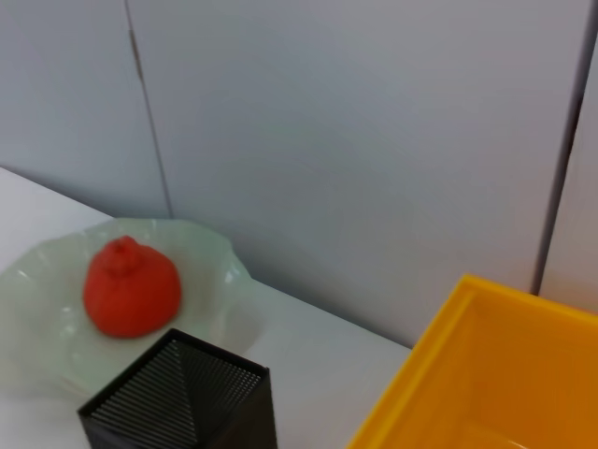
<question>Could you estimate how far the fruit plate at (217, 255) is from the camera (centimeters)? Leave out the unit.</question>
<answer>53.1</answer>
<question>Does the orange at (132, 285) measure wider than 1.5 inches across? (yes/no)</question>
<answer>yes</answer>
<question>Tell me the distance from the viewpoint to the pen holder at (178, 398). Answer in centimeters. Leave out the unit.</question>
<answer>31.6</answer>
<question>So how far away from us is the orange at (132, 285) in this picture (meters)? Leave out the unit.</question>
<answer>0.463</answer>
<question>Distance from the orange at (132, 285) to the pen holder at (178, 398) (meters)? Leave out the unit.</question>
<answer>0.170</answer>
